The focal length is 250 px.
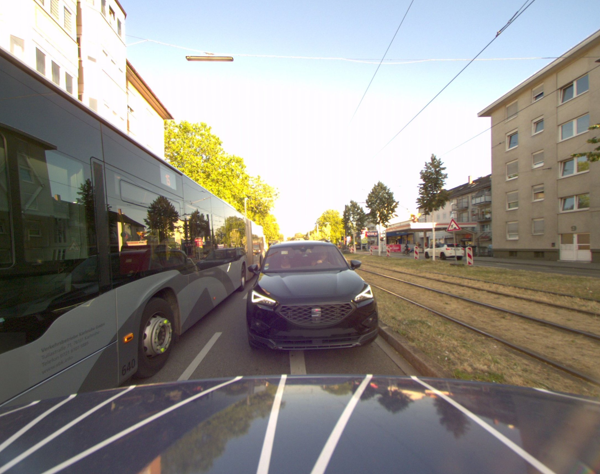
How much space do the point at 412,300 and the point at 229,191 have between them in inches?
1166

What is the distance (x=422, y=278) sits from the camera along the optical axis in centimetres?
1212

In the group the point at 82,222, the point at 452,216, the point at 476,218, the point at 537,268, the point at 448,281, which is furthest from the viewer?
the point at 452,216

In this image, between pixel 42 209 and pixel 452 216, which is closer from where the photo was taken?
pixel 42 209

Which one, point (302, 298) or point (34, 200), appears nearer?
point (34, 200)

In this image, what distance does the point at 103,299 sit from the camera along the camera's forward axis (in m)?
2.14

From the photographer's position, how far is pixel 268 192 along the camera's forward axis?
50533 mm

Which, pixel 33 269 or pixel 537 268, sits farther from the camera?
pixel 537 268

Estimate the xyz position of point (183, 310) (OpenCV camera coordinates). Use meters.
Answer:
(-1.82, 1.14, 3.73)

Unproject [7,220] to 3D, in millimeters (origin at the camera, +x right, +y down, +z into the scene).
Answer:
(-1845, -104, 1476)

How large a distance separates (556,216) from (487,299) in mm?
19244

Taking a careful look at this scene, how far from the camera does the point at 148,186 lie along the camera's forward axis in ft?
9.82

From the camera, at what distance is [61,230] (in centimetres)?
182

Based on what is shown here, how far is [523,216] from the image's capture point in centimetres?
2305

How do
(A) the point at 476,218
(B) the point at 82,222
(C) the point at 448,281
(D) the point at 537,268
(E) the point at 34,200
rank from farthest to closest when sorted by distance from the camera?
(A) the point at 476,218
(D) the point at 537,268
(C) the point at 448,281
(B) the point at 82,222
(E) the point at 34,200

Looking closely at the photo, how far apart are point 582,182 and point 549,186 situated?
6.86 ft

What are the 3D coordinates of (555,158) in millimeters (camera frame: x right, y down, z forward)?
(19109, -5795, 20626)

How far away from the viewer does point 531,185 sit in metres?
22.4

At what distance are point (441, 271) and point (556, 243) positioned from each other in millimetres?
13135

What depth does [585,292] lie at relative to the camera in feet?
26.3

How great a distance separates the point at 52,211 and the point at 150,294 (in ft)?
4.52

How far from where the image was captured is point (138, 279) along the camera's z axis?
2.81 m

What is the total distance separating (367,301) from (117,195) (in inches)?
123
